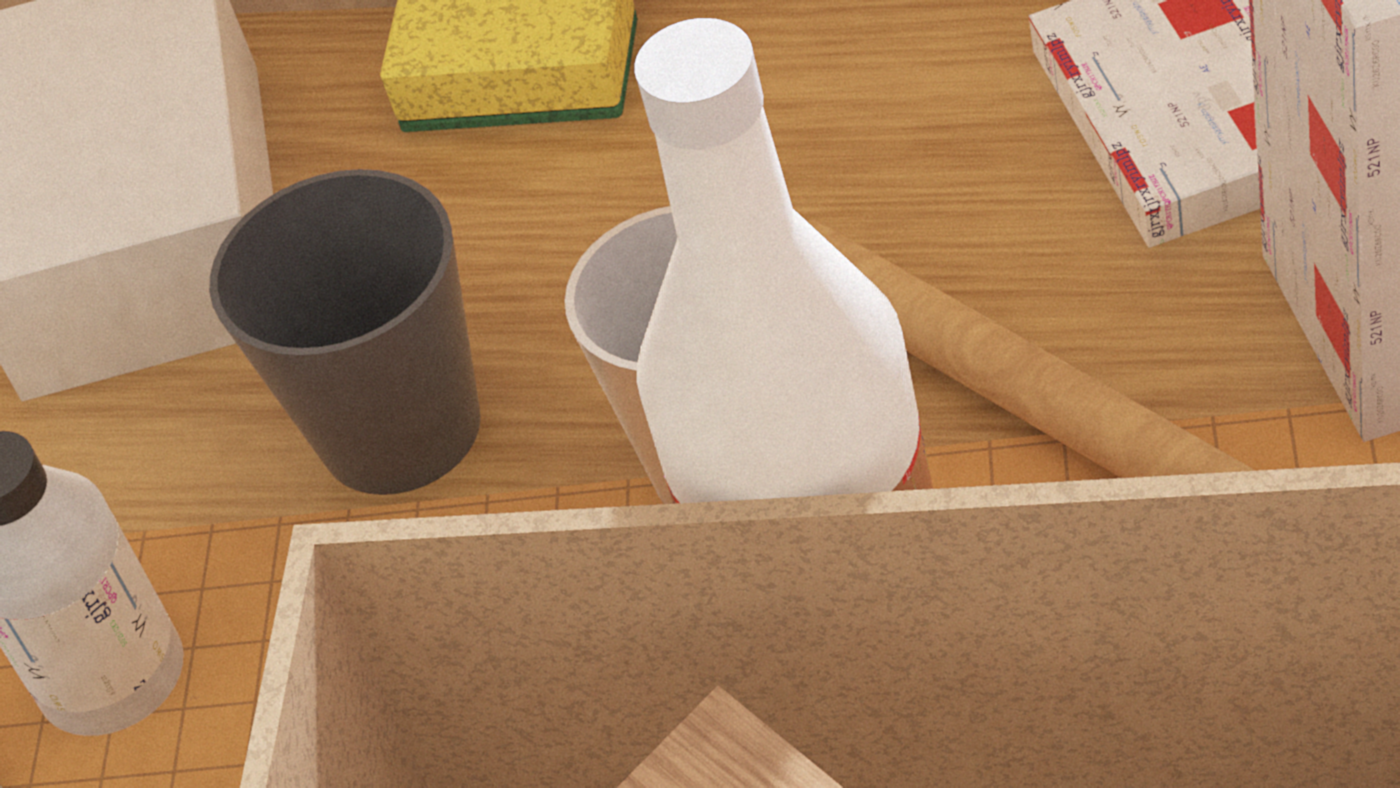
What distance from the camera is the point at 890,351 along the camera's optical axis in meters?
0.80

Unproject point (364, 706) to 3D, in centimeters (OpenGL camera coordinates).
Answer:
(-10.0, -9.3, -86.0)

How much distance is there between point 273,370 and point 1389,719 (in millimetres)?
393

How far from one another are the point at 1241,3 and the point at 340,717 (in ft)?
1.58

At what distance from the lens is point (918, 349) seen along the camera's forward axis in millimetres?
1036

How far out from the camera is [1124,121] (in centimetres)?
108.3

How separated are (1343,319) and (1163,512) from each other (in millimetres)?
210

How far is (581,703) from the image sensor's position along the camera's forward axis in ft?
2.88

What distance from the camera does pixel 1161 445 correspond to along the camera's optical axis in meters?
0.97

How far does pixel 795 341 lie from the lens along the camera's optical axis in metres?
0.78

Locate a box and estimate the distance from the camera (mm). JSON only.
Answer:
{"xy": [1160, 104], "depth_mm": 1085}

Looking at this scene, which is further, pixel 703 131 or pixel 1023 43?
pixel 1023 43

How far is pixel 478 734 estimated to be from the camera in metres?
0.89

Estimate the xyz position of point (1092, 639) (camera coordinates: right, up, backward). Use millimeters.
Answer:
(113, -70, -832)

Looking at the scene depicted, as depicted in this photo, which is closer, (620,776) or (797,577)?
(797,577)

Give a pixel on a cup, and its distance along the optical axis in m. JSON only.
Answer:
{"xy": [344, 289], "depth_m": 1.066}

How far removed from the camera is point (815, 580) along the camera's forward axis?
820mm

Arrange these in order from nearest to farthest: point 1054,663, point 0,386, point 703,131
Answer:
point 703,131 → point 1054,663 → point 0,386

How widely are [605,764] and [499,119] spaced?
1.167 ft
